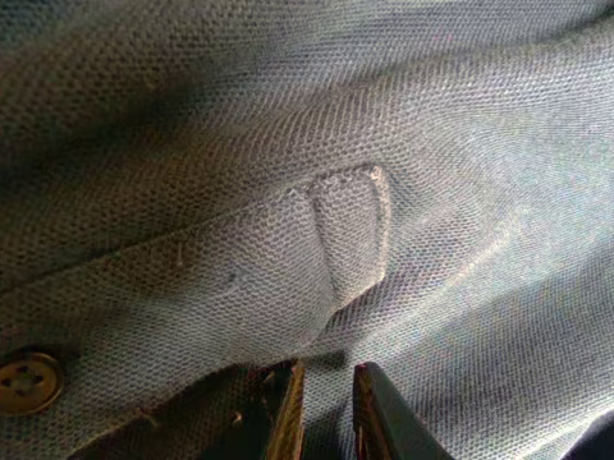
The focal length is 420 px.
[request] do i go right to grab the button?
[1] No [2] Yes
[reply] 1
